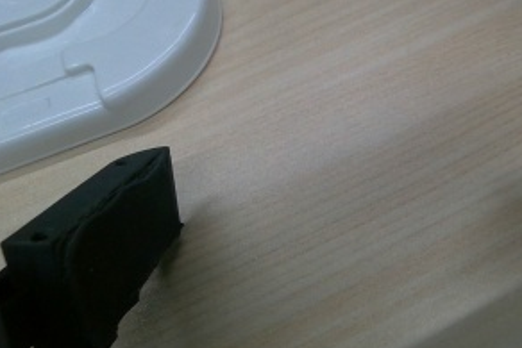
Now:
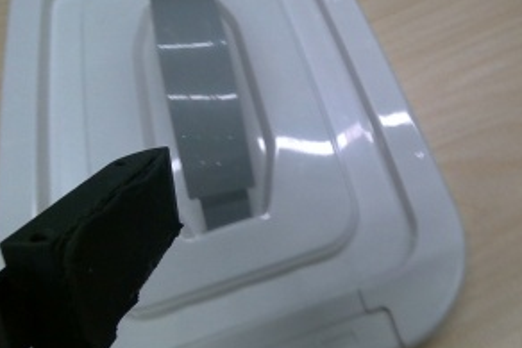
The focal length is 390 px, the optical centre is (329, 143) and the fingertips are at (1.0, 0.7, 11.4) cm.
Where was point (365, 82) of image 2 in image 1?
out of view
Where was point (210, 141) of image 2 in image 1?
out of view
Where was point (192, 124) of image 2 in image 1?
out of view
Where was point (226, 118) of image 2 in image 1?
out of view
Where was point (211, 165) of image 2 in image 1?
out of view
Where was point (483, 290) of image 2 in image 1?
[239, 62]
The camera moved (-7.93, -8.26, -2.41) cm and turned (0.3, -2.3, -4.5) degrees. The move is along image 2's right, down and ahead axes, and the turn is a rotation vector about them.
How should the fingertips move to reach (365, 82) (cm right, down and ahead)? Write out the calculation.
Same point in image 1: out of view, so can't triangulate
Depth by eye ≈ 17.5 cm
Right of the camera = (x - centre x) × depth / focal length = (365 - 329) × 17.5 / 390 = 1.6 cm
Down from the camera = (y - centre y) × depth / focal length = (82 - 143) × 17.5 / 390 = -2.7 cm
Offset = (right, down, depth) - fingertips = (1.6, -2.7, 17.5) - (1.0, 0.7, 11.4) = (0.6, -3.4, 6.1) cm
Is that point where the fingertips would close? no
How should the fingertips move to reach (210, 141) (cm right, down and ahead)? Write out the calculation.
Same point in image 1: out of view, so can't triangulate
Depth by eye ≈ 13.6 cm
Right of the camera = (x - centre x) × depth / focal length = (210 - 329) × 13.6 / 390 = -4.1 cm
Down from the camera = (y - centre y) × depth / focal length = (141 - 143) × 13.6 / 390 = -0.1 cm
Offset = (right, down, depth) - fingertips = (-4.1, -0.1, 13.6) - (1.0, 0.7, 11.4) = (-5.1, -0.8, 2.2) cm
Is that point where the fingertips would close? no
